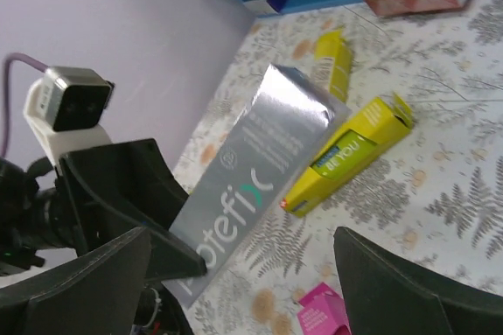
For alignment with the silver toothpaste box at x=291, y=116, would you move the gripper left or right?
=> It's right for the silver toothpaste box at x=291, y=116.
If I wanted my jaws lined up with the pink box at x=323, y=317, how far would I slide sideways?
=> Something like 7.1 cm right.
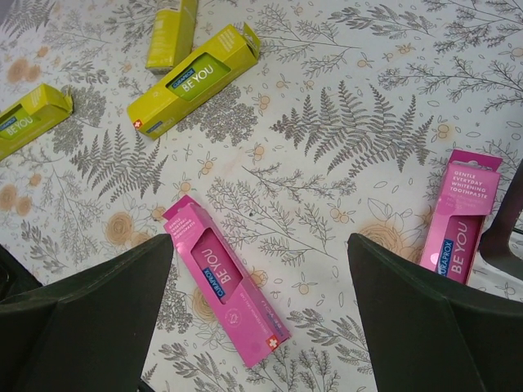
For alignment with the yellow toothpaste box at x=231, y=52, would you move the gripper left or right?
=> It's left for the yellow toothpaste box at x=231, y=52.
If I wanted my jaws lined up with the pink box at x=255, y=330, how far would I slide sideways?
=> Something like 0.4 cm left.
